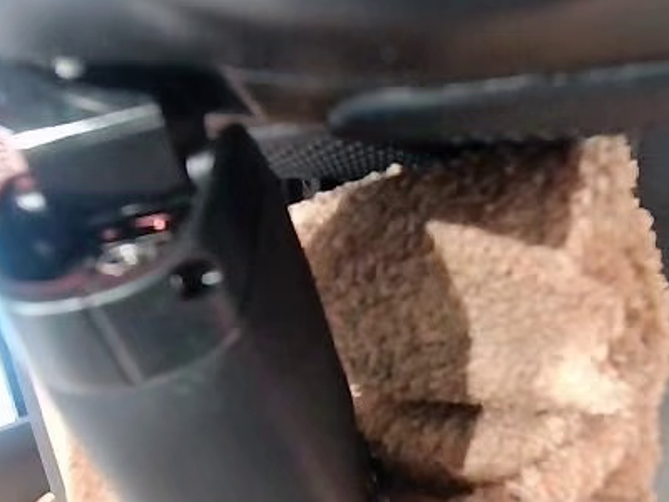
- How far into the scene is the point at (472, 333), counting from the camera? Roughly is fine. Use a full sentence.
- Seen from the camera, the point at (472, 333) lies at a depth of 0.08 m.
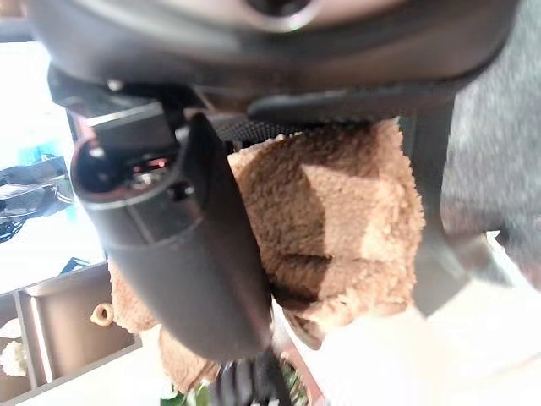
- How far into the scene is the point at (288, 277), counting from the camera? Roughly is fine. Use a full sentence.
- Seen from the camera, the point at (288, 277) lies at a depth of 0.08 m.
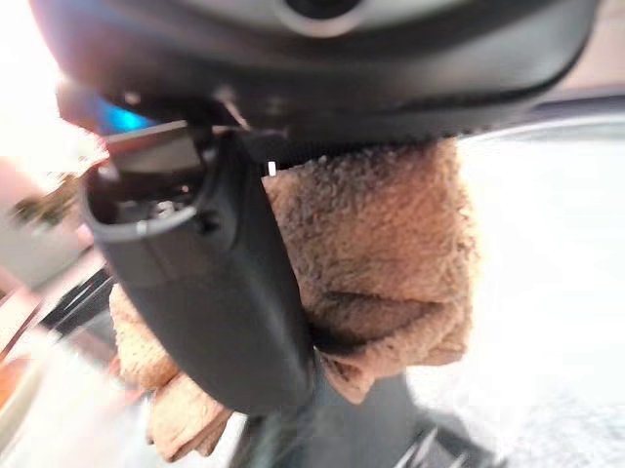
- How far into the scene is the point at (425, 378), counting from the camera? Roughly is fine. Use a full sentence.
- Seen from the camera, the point at (425, 378) lies at a depth of 0.12 m.
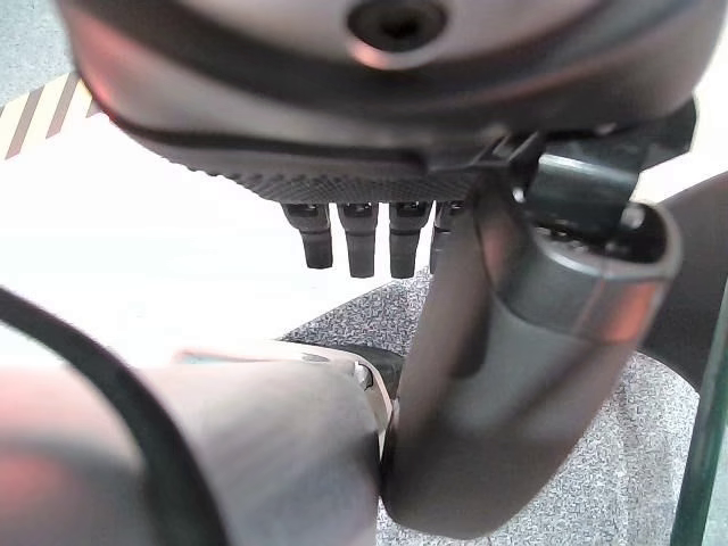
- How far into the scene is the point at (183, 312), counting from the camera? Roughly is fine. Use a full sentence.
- Seen from the camera, the point at (183, 312) lies at a depth of 0.49 m.
